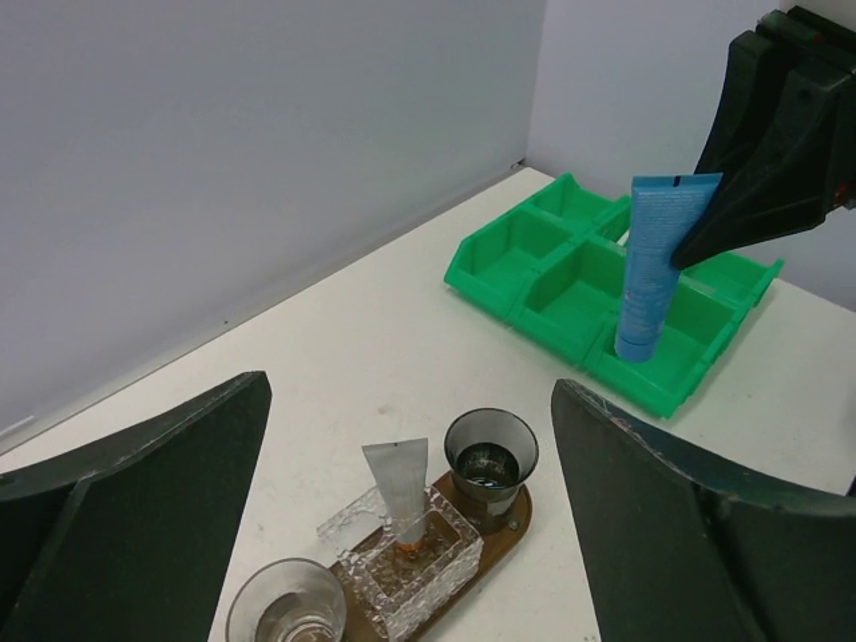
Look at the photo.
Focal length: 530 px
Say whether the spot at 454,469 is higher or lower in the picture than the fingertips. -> lower
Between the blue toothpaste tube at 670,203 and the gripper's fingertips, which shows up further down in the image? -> the gripper's fingertips
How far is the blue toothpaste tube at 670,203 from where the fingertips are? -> 21.7 cm
